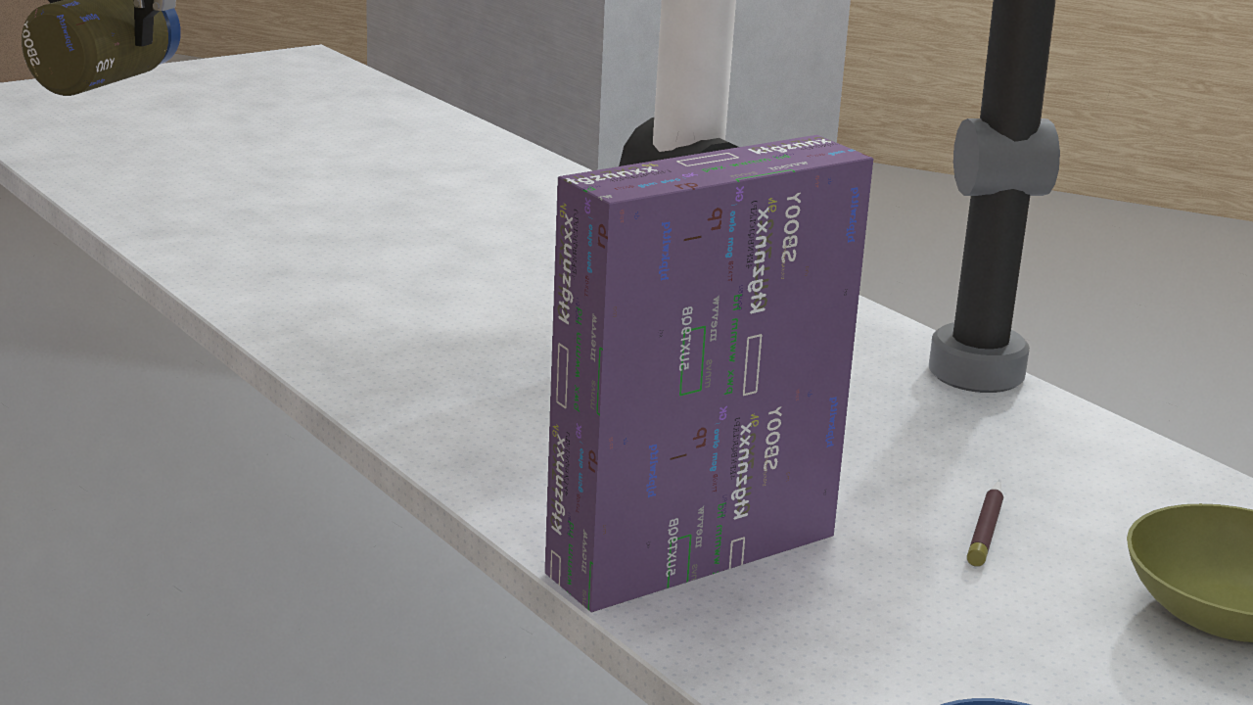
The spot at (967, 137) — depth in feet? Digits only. 5
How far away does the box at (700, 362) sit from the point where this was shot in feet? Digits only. 4
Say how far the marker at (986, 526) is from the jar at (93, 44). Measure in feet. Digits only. 2
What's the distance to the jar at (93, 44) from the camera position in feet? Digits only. 4
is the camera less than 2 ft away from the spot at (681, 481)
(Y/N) N
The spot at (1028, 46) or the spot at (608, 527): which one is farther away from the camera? spot at (1028, 46)
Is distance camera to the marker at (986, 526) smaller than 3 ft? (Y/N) N
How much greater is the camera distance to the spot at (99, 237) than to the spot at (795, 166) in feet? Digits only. 2
